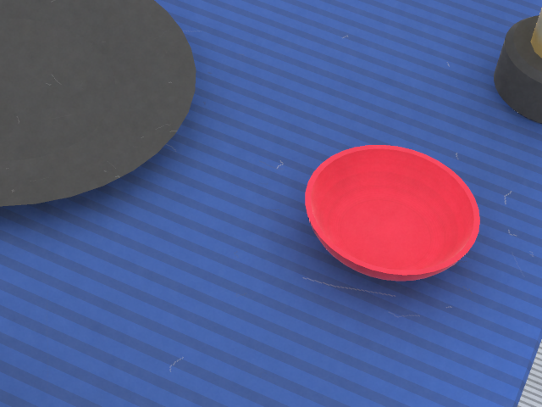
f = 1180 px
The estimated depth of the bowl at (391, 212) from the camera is 62.3 cm.
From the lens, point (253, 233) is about 60.8 cm away.
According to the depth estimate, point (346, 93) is 69.1 cm from the camera.
